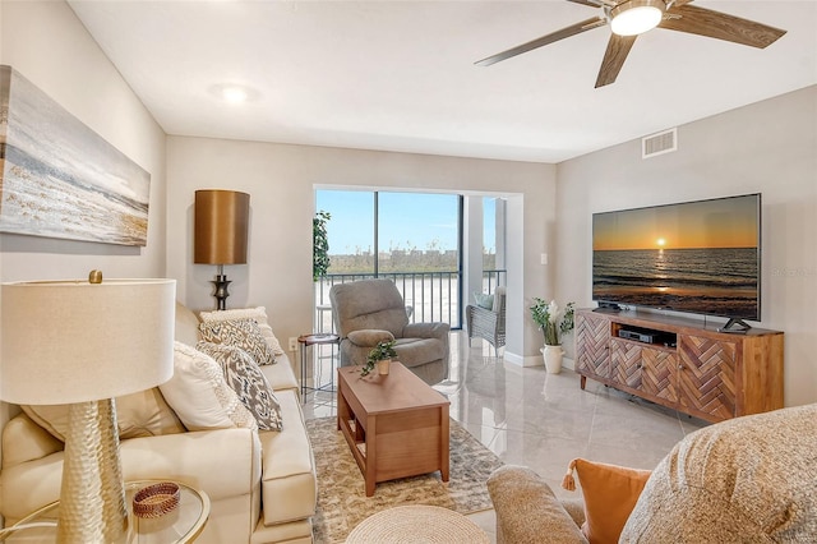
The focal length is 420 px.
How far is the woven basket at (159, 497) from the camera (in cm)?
122.2
